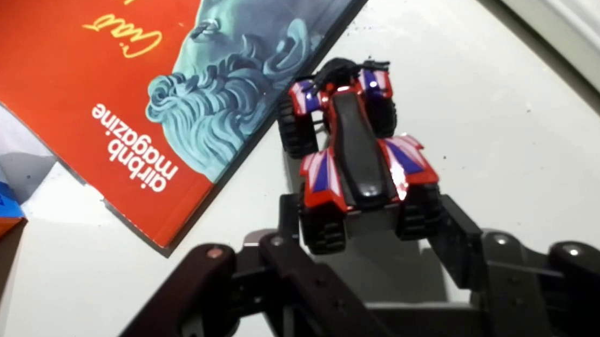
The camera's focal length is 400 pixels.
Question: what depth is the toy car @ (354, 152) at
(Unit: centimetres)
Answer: around 13.1 cm

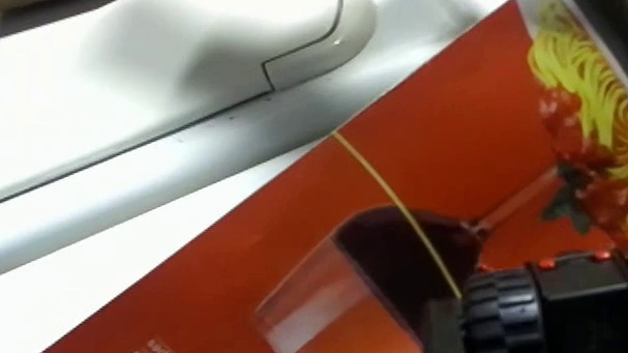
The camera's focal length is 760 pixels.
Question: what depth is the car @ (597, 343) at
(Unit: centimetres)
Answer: around 14.4 cm

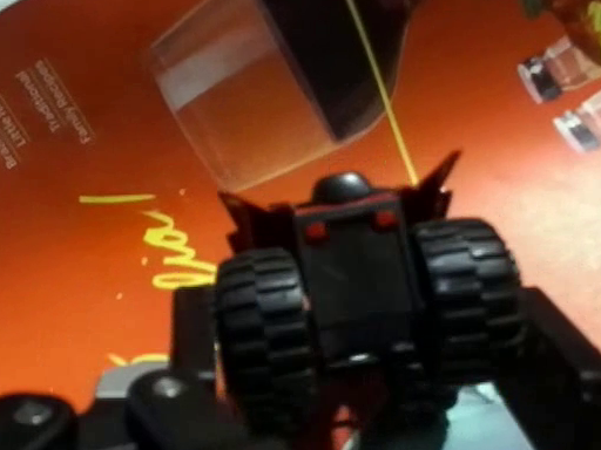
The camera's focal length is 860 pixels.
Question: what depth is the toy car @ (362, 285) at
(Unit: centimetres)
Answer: around 15.6 cm

